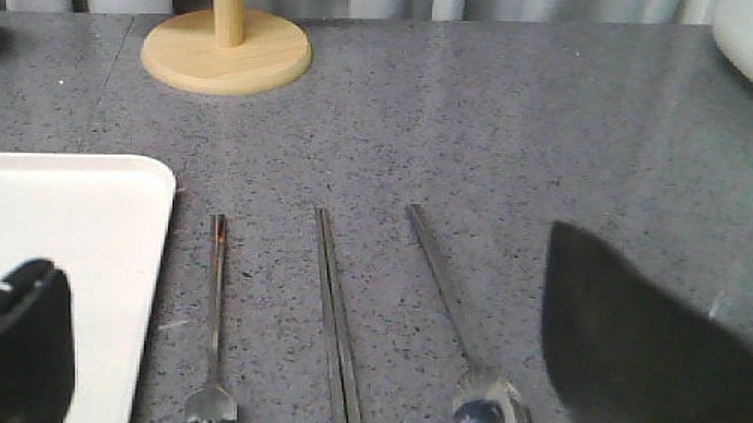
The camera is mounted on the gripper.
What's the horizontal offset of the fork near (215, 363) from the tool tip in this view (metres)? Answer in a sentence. The left-right offset of the fork near (215, 363) with respect to the end effector is 0.046 metres left.
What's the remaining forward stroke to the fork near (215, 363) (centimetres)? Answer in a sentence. The along-axis distance from the fingertips to the fork near (215, 363) works out to 20.2 centimetres.
